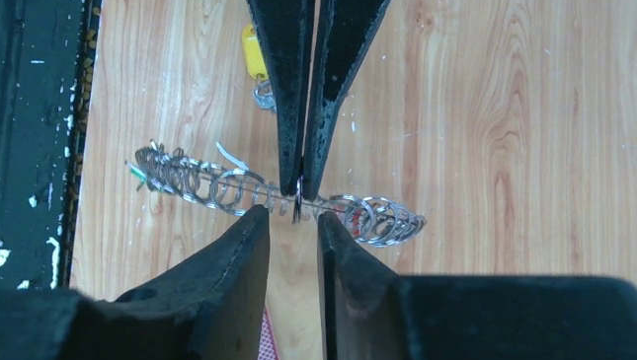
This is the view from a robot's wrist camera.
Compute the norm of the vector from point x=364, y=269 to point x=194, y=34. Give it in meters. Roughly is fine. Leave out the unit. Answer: 0.30
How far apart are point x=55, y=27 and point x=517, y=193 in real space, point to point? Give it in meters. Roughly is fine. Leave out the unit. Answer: 0.42
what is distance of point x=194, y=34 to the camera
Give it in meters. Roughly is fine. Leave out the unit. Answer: 0.34
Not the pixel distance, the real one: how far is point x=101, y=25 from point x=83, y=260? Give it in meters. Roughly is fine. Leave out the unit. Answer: 0.18
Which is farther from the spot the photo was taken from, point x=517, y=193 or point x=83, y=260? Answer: point x=517, y=193
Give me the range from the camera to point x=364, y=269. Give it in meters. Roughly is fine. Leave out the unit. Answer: 0.09
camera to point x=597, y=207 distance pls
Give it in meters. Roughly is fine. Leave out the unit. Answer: 0.42
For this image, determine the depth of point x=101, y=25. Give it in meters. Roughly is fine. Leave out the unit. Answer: 0.32
